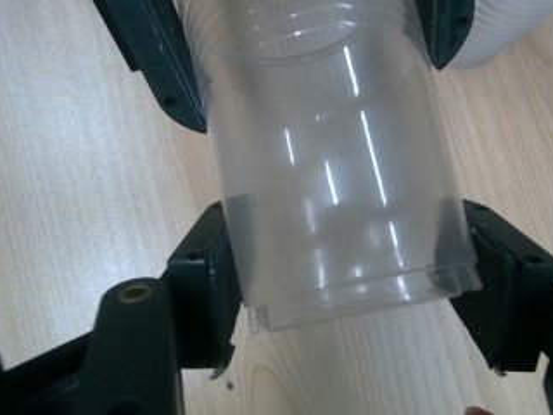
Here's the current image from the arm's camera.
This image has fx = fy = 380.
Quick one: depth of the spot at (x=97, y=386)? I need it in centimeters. 5.0 centimetres
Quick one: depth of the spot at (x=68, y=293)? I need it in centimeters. 18.2 centimetres
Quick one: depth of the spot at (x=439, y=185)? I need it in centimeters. 7.6 centimetres
